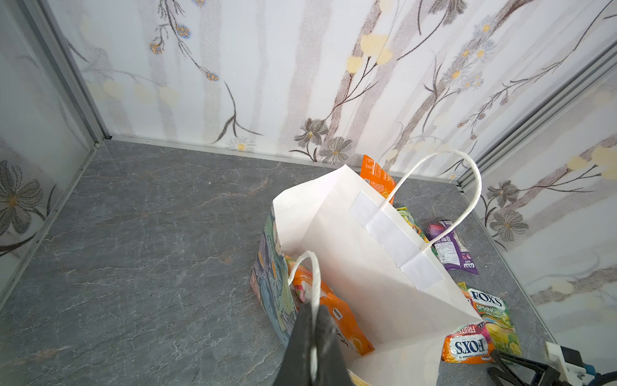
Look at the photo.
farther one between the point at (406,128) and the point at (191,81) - the point at (406,128)
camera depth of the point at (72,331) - 29.8 centimeters
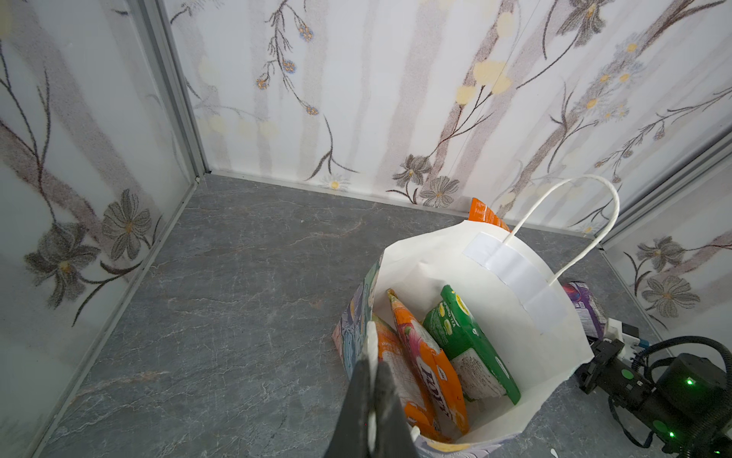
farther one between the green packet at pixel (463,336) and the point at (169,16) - the point at (169,16)
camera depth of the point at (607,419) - 46.9 centimeters
